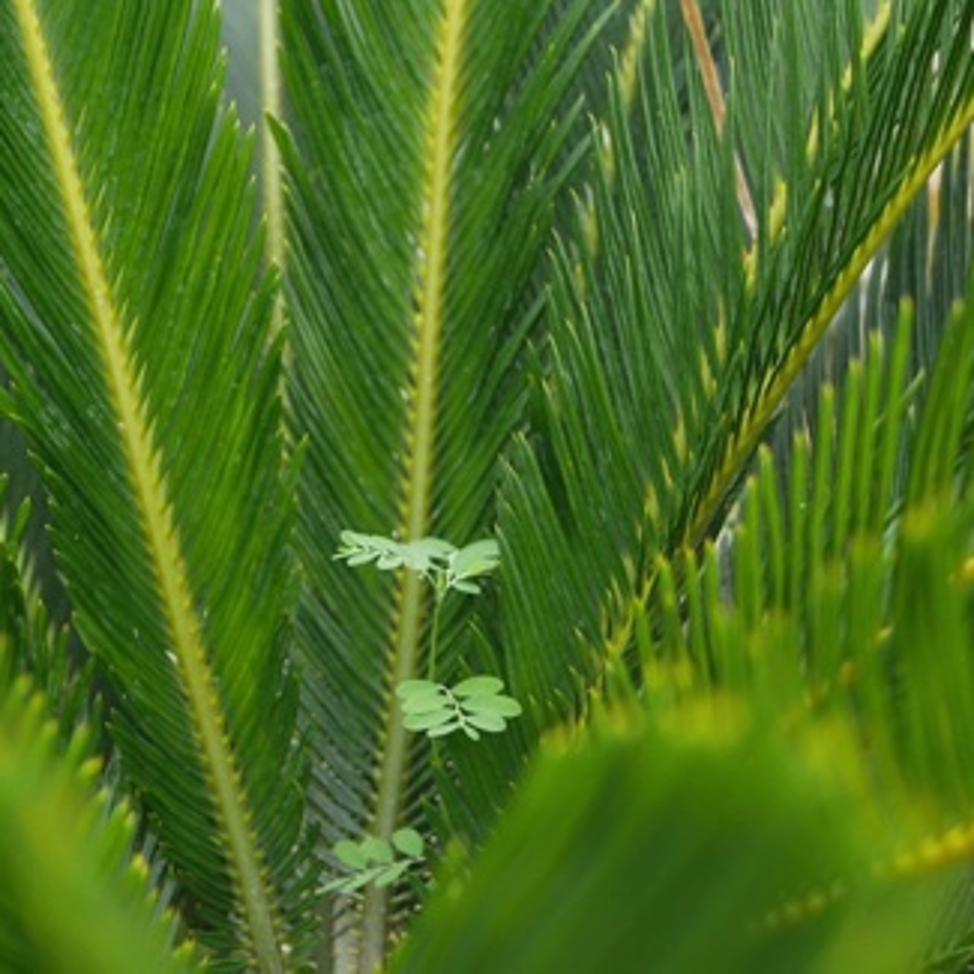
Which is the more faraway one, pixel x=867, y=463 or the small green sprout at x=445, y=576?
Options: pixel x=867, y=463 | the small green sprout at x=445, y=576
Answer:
the small green sprout at x=445, y=576
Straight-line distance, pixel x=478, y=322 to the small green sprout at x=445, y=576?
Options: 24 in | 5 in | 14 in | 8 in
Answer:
5 in
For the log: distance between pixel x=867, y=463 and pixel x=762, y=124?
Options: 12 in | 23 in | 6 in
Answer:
12 in
